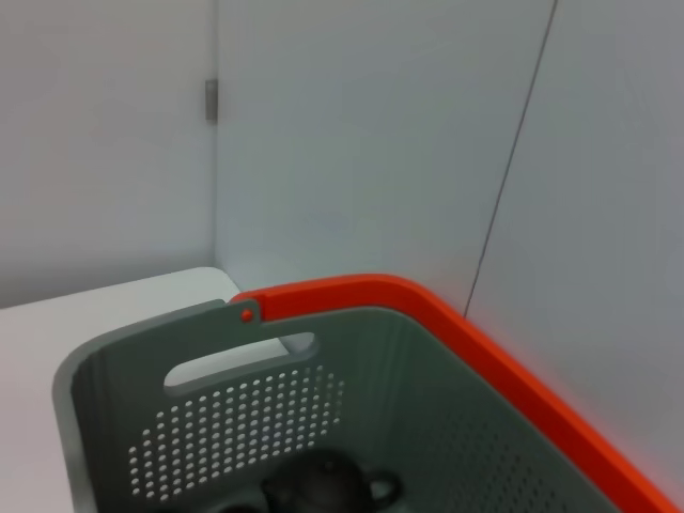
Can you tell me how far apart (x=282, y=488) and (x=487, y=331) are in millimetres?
194

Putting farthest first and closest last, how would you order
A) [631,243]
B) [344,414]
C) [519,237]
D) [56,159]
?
[56,159], [344,414], [519,237], [631,243]

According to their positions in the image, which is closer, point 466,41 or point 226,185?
point 466,41

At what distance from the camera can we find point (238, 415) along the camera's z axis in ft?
1.554

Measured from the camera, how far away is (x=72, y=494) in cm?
31.2

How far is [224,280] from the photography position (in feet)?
2.551

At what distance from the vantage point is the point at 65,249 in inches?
28.50

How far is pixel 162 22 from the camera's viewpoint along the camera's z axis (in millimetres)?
644

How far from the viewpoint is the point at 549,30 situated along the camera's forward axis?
354 millimetres

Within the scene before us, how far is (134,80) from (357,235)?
297 millimetres

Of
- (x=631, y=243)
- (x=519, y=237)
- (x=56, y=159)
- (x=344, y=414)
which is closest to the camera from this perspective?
(x=631, y=243)

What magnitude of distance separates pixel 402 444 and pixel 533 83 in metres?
0.306

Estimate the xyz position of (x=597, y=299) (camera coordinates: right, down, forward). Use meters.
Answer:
(0.139, 0.022, 0.362)

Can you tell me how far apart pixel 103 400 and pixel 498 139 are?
0.929 ft

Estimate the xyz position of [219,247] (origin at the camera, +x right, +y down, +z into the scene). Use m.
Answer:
(-0.163, -0.016, 0.818)

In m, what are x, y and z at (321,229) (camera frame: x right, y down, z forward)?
(-0.026, -0.028, 0.601)

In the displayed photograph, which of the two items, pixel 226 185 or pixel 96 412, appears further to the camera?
pixel 226 185

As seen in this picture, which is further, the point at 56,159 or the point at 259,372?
the point at 56,159

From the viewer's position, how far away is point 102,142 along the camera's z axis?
0.678 m

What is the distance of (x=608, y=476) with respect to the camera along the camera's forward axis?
0.362 metres

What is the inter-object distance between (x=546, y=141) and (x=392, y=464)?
0.311m

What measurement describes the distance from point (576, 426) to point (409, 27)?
280mm

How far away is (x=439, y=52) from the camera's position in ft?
1.398
